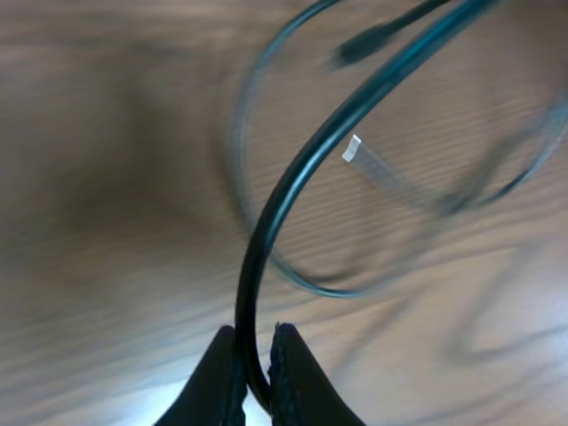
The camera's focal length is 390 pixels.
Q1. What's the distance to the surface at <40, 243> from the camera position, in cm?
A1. 18.1 centimetres

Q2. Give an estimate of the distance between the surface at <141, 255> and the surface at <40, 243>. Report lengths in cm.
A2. 4.9 centimetres

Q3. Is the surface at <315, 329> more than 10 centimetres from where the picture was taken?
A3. yes

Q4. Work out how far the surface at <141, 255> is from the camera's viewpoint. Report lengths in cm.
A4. 19.8 centimetres

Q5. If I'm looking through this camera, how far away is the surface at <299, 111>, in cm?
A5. 25.0 centimetres

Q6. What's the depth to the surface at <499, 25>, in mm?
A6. 338 millimetres

